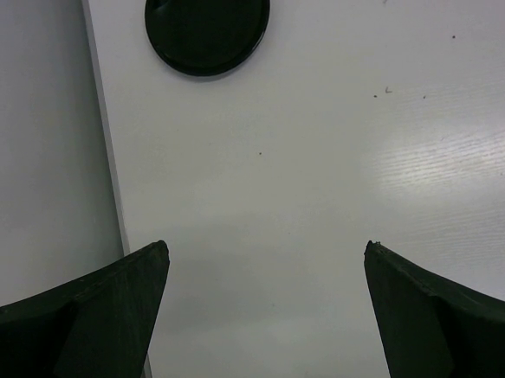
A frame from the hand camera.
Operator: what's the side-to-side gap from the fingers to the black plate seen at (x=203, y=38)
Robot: 8.1 cm left
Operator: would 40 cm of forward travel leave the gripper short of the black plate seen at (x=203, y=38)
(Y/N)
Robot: N
